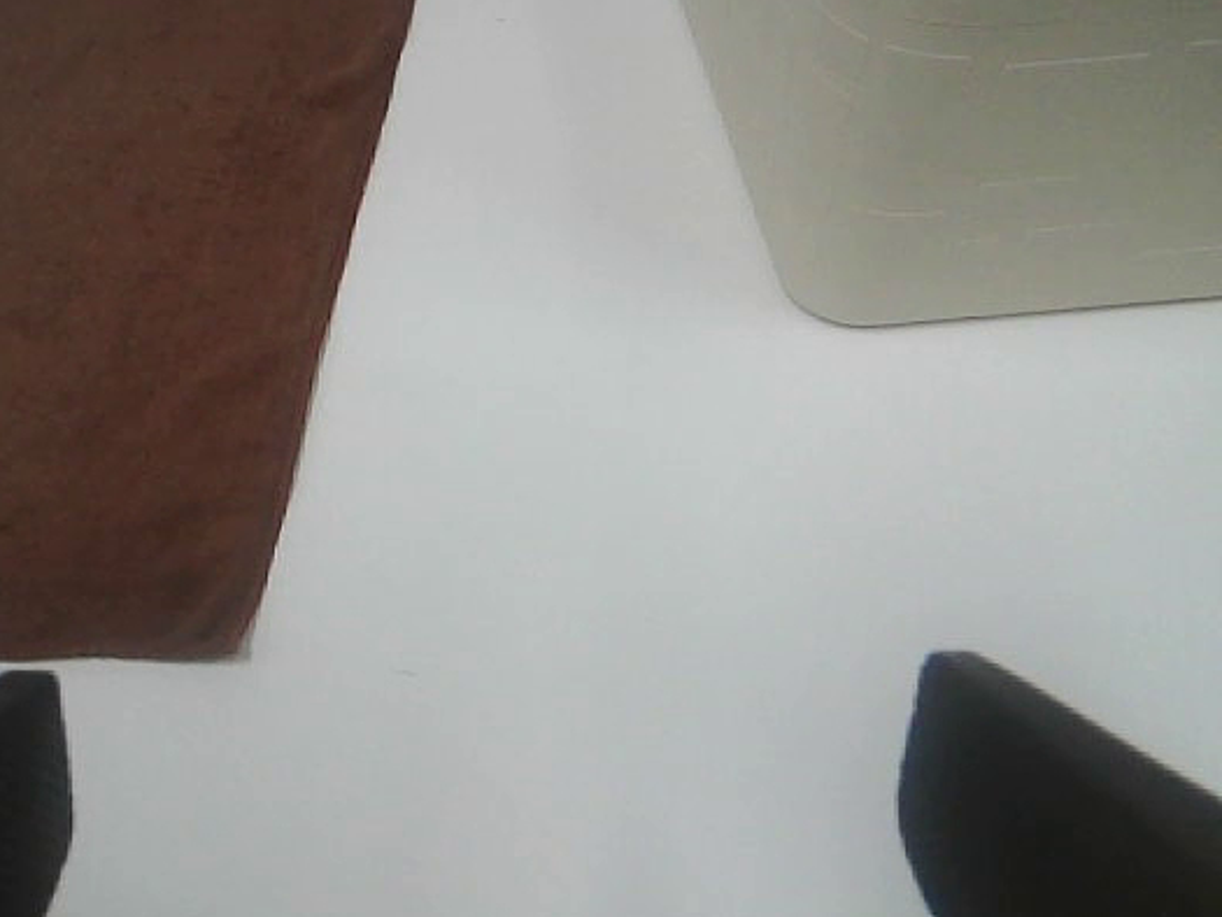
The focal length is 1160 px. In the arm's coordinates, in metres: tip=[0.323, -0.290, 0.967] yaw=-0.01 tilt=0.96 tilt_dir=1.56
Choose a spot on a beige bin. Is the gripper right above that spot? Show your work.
Beige bin: pixel (967, 136)
Spot straight below the gripper: below the image
Gap right in the image ~ 0.167 m
Gap up in the image ~ 0.258 m
Image right, in the arm's axes = (cos(yaw), sin(yaw)) = (cos(-0.01), sin(-0.01)) = (1.000, -0.010)
Image up, in the arm's axes = (-sin(yaw), cos(yaw)) = (0.010, 1.000)
Move = gap right * image right + gap up * image up = 0.167 * (1.000, -0.010) + 0.258 * (0.010, 1.000) = (0.170, 0.256) m
New position = tip + move = (0.323, -0.290) + (0.170, 0.256) = (0.493, -0.034) m
Length of the move = sqrt(0.170**2 + 0.256**2) = 0.307 m
Lined up (within 0.02 m)? 0.307 >= 0.02, so no
